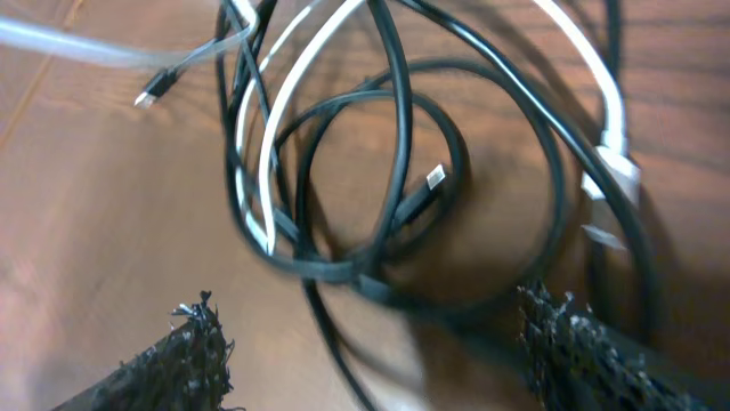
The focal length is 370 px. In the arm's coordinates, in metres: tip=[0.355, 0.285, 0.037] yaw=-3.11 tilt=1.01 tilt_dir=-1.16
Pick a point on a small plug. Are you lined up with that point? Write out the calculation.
Small plug: at (163, 80)
Spot straight below the gripper: (425, 354)
Error right in the image ≈ -0.218 m
Error up in the image ≈ 0.228 m
Image right, in the arm's axes = (cos(yaw), sin(yaw)) = (cos(-3.11), sin(-3.11)) = (-1.000, -0.032)
Image up, in the arm's axes = (-sin(yaw), cos(yaw)) = (0.032, -1.000)
Move = error right × image right + error up × image up = -0.218 × (-1.000, -0.032) + 0.228 × (0.032, -1.000) = (0.225, -0.221) m
Target = tip + move = (0.355, 0.285) + (0.225, -0.221) = (0.580, 0.064) m
Length of the move = √(0.225² + (-0.221)²) = 0.315 m
Lined up (within 0.02 m)? 0.315 ≥ 0.02, so no
